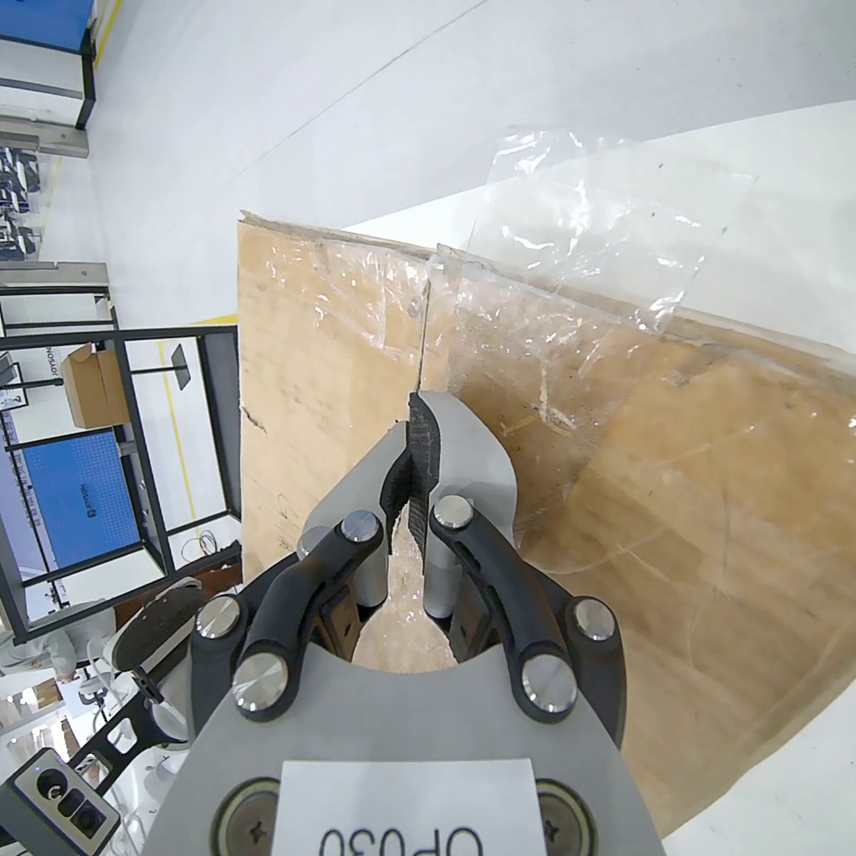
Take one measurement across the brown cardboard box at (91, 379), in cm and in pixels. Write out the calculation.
True span ≈ 21.6 cm
Edges: (84, 345), (102, 426)
Span in pixels = √((102 − 84)² + (426 − 345)²) = 83 px
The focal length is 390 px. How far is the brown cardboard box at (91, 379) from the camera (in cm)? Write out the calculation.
Distance from the camera = focal length × true span / span in pixels = 390 × 21.6 / 83 = 101.5 cm
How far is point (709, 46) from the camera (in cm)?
56.4
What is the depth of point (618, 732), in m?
0.06
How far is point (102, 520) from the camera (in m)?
3.03
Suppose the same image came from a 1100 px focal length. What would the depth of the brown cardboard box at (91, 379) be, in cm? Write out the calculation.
Distance from the camera = focal length × true span / span in pixels = 1100 × 21.6 / 83 = 286.3 cm
